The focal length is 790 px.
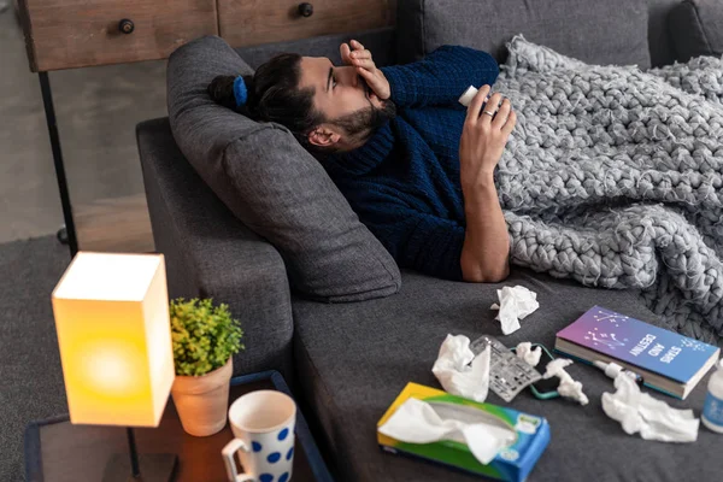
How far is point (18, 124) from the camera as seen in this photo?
2686 millimetres

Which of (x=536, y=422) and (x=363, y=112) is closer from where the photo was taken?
(x=536, y=422)

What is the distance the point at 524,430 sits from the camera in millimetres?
1134

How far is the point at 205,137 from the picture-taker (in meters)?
1.49

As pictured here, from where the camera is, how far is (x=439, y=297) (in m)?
1.58

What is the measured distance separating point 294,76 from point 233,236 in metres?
0.41

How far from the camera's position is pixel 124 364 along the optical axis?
40.3 inches

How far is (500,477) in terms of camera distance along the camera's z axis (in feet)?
3.62

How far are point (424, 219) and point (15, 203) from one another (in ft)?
5.55

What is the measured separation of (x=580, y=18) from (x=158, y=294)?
1.59 meters

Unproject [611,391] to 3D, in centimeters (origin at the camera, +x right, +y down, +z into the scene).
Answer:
(41, 25, 130)

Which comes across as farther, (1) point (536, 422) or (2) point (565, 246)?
(2) point (565, 246)

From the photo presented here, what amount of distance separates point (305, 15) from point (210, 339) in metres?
1.36

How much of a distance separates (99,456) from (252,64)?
3.86 ft

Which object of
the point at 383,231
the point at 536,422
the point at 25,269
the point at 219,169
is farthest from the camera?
the point at 25,269

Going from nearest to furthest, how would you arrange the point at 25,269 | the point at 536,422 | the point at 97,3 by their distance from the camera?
1. the point at 536,422
2. the point at 97,3
3. the point at 25,269

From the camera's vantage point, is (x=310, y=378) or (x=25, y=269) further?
(x=25, y=269)

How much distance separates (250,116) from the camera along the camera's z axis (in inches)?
67.1

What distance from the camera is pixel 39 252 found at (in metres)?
2.61

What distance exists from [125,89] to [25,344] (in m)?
0.97

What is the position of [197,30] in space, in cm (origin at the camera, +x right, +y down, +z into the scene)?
(-46, -59, 224)

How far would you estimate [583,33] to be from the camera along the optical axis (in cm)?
219

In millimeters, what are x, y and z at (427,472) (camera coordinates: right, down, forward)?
(94, 333, 1141)
